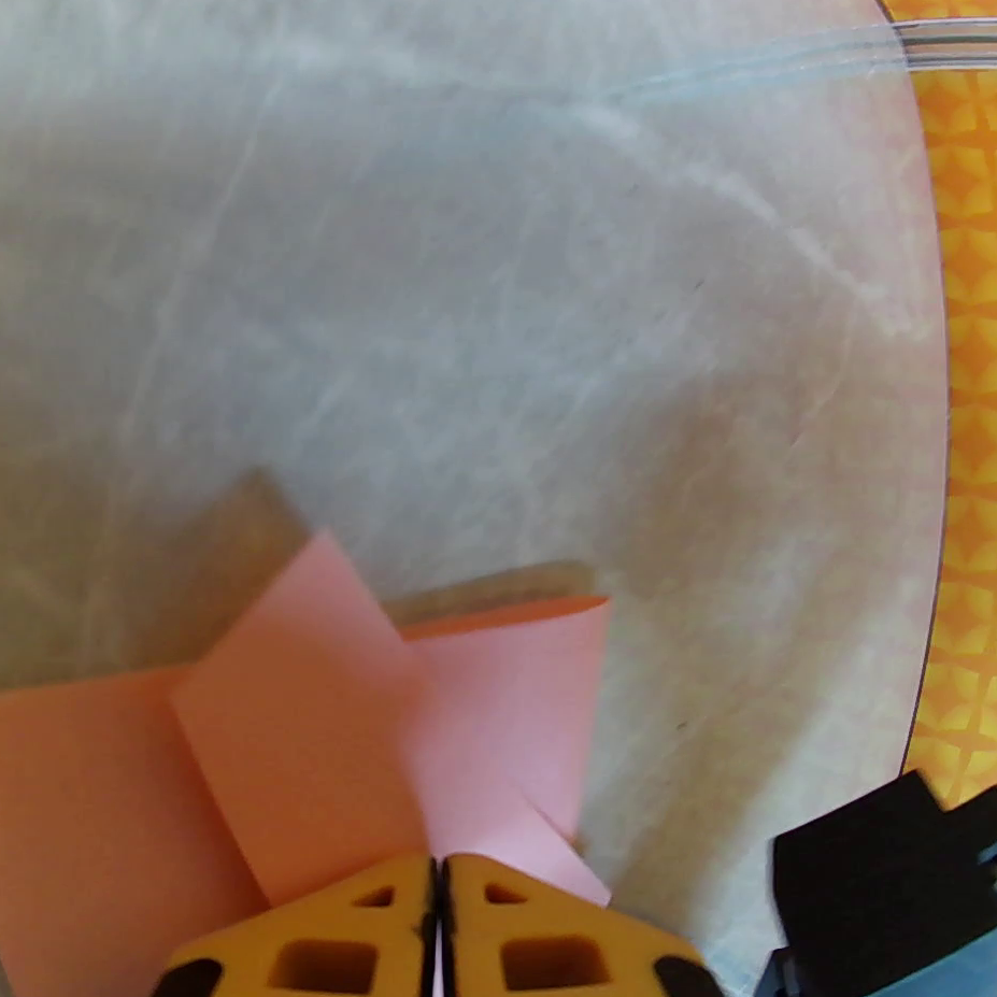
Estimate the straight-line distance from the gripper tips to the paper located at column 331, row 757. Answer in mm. 19
